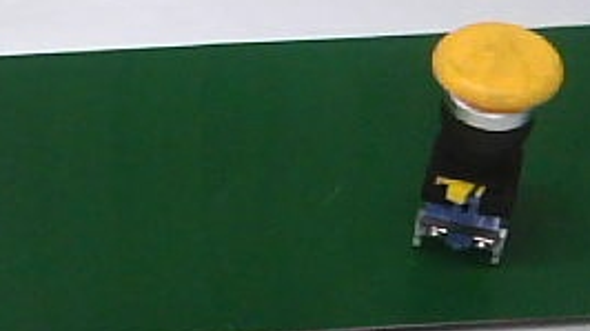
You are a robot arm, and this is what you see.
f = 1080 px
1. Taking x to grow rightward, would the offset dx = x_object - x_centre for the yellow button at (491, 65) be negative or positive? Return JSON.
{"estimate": "positive"}
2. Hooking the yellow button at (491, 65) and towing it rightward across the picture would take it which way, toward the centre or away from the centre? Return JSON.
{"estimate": "away from the centre"}
